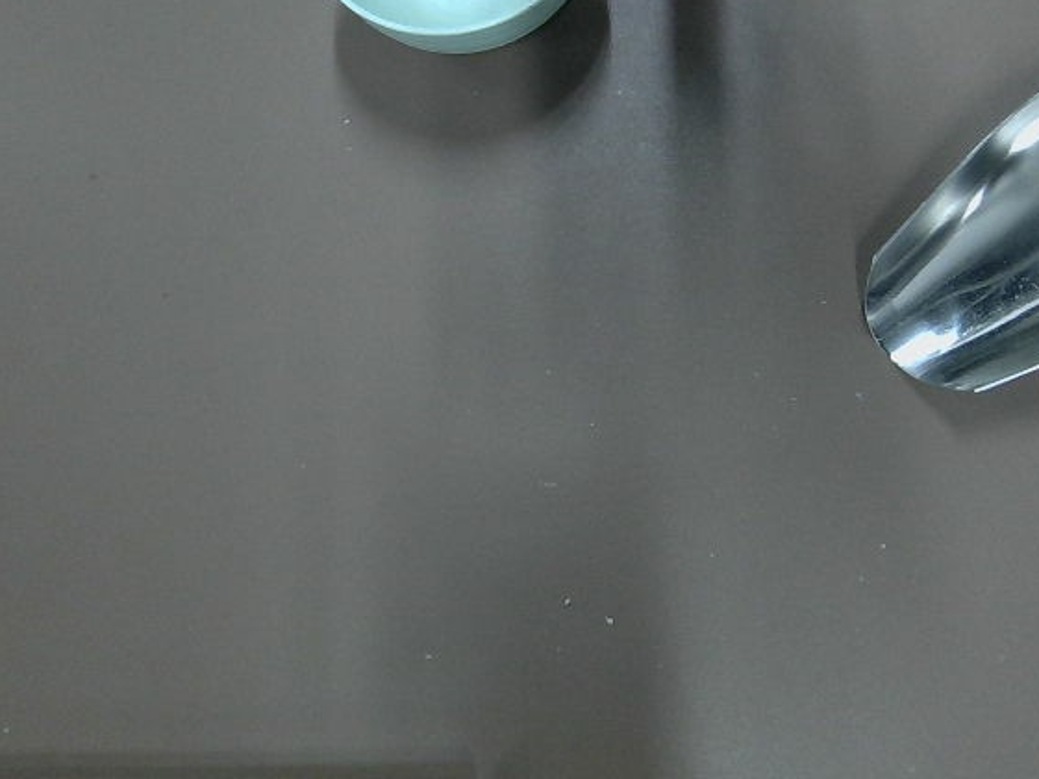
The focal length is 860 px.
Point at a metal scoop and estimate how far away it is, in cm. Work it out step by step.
Location: (1017, 269)
Endpoints: (1008, 119), (1008, 380)
Span in the image = 380 - 119 = 261 px
Physical span ≈ 10.5 cm
Depth = focal length · physical span / span in the image = 860 · 10.5 / 261 = 34.6 cm
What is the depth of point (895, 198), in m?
0.378
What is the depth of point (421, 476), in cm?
38.0
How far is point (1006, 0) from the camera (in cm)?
38.8
